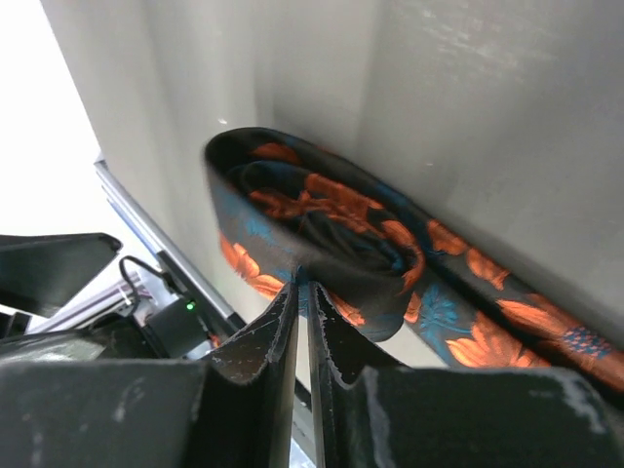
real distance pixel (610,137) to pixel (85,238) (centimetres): 20.9
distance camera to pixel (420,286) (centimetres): 14.3
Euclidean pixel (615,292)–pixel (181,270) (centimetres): 44.3
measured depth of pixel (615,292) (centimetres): 10.0
